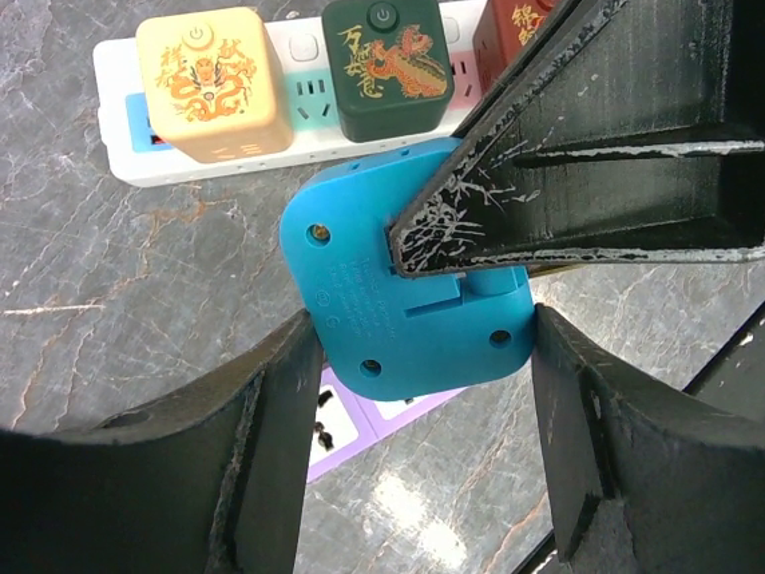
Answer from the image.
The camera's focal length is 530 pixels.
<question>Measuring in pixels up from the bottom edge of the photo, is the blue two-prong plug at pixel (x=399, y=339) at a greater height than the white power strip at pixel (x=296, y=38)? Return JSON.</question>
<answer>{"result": "no"}</answer>
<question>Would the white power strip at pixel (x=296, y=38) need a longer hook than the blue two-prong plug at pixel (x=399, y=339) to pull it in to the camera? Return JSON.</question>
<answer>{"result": "yes"}</answer>
